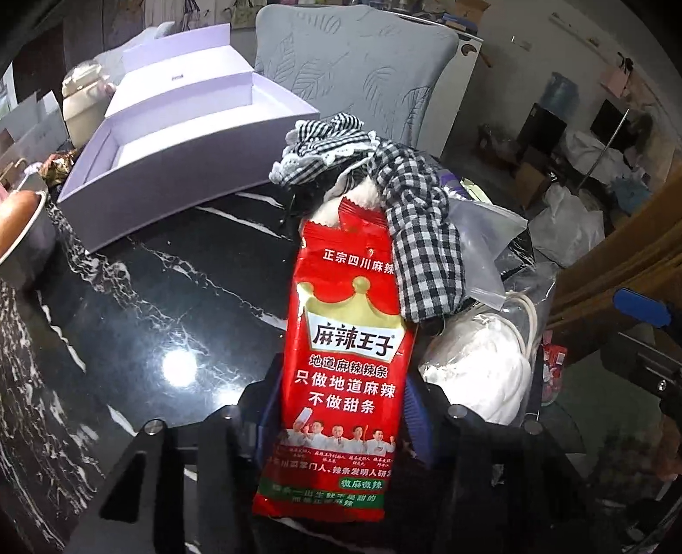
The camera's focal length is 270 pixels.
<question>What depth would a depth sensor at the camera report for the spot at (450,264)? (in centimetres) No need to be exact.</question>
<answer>10</answer>
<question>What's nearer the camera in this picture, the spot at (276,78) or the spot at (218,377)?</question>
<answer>spot at (218,377)</answer>
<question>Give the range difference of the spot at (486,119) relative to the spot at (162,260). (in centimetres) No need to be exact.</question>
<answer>173</answer>
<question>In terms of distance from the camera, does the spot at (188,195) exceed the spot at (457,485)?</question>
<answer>Yep.</answer>
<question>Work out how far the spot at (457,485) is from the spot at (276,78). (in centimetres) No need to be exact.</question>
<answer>67</answer>
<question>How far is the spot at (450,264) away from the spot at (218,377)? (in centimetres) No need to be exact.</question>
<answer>12</answer>
